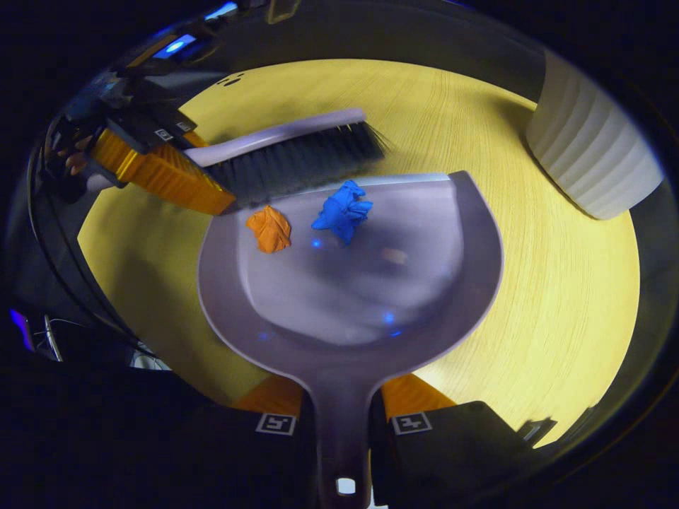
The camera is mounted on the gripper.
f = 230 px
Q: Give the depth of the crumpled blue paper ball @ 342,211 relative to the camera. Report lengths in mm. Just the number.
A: 157
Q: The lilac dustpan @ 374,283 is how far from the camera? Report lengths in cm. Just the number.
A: 14.4
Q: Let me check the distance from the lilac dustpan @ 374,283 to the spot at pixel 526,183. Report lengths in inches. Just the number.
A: 7.9
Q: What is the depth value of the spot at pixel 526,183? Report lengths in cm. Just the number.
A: 16.3
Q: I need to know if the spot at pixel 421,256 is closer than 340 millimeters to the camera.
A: yes
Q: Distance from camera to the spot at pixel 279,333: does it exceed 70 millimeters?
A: yes
